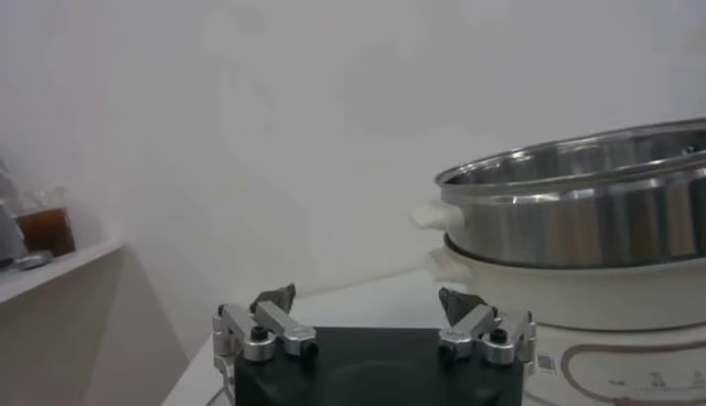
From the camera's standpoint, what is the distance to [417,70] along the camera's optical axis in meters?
0.70

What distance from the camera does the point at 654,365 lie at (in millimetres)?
286

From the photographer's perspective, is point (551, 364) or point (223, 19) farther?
point (223, 19)

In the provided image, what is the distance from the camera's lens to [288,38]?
0.69 m

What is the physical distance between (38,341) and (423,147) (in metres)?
0.94

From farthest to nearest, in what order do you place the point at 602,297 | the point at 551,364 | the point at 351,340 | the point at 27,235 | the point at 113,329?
the point at 113,329 > the point at 27,235 > the point at 551,364 > the point at 602,297 > the point at 351,340

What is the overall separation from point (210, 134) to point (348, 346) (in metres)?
0.67

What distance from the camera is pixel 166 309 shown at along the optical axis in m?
0.80

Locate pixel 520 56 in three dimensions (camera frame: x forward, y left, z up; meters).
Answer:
(0.699, -0.321, 0.286)

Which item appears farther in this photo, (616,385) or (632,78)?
(632,78)

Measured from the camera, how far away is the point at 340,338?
162 mm

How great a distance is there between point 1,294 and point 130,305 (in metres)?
0.30

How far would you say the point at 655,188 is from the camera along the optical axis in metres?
0.26

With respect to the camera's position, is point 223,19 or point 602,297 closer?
point 602,297

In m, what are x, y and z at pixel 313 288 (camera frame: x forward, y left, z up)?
(0.787, 0.089, -0.182)

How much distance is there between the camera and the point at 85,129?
28.31 inches

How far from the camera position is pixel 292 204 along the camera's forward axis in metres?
0.75

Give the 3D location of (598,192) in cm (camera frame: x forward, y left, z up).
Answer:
(26.8, -18.2, 0.9)

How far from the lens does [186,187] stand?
74.3cm

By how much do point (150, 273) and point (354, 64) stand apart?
61.3 cm

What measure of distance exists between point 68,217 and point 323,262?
517 mm

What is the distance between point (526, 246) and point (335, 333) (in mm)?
213

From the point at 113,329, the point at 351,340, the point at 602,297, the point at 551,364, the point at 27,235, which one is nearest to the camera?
the point at 351,340
